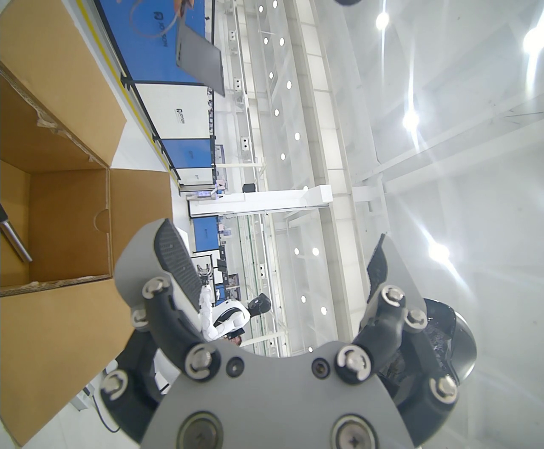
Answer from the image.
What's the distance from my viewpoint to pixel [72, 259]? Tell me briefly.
1.2 ft, roughly.
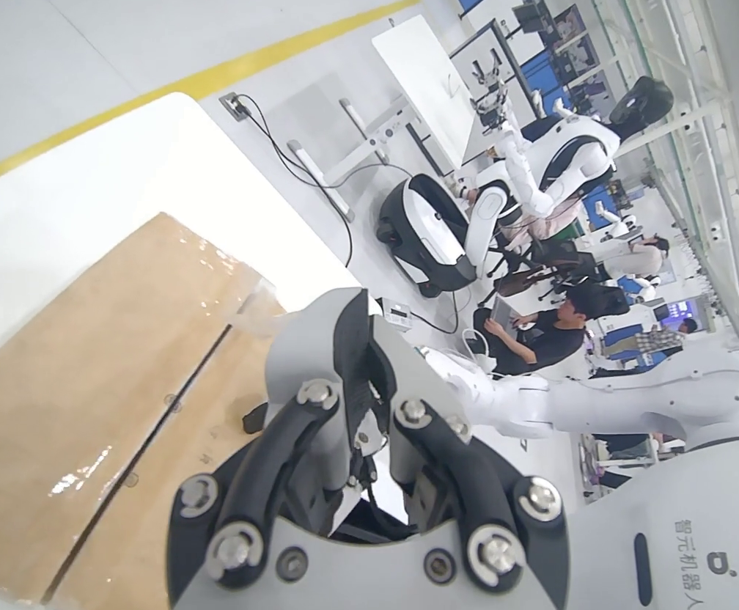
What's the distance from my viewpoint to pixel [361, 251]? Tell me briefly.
6.5 ft, roughly.
